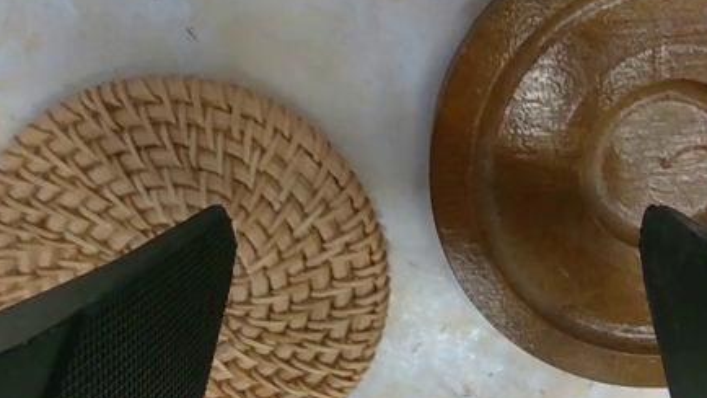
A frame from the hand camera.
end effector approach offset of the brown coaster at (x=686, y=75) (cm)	3
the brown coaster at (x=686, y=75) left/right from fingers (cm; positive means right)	5
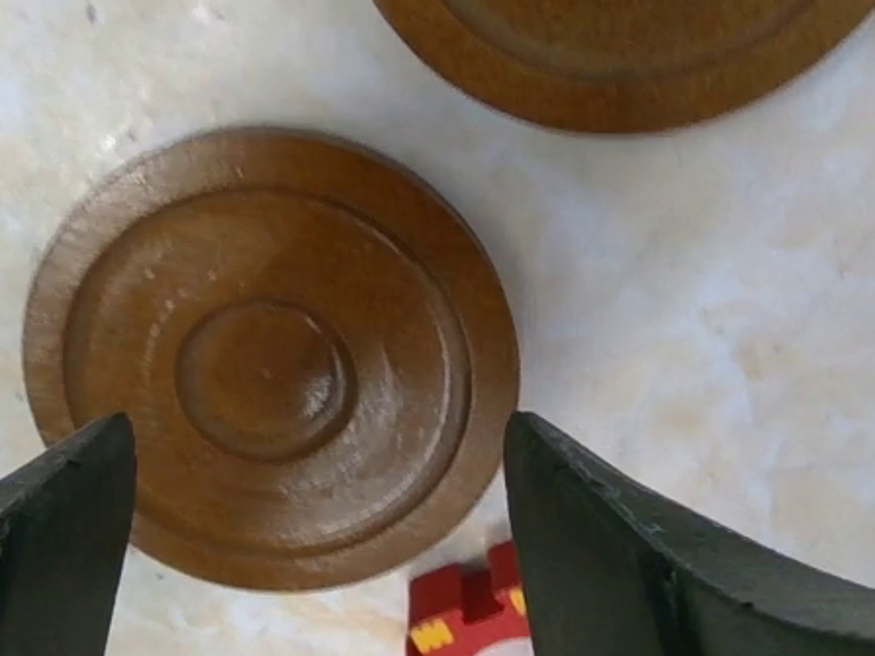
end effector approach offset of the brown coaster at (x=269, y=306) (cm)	4
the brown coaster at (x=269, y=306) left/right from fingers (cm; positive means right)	-1
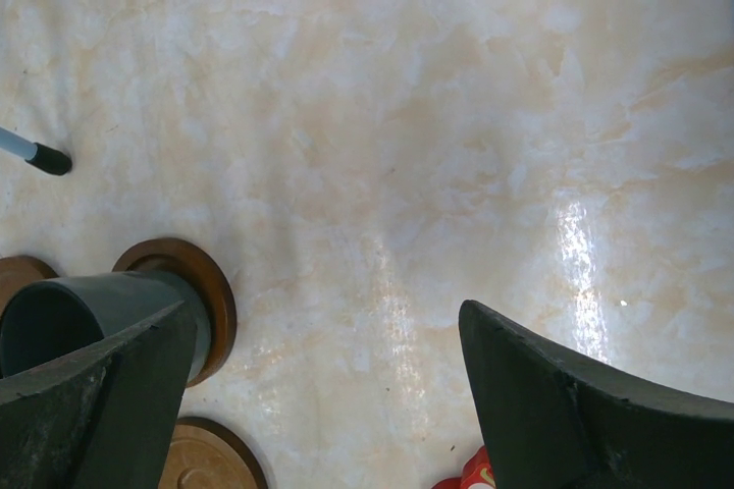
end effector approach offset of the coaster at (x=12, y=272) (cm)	14
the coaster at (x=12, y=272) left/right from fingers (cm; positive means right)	-27
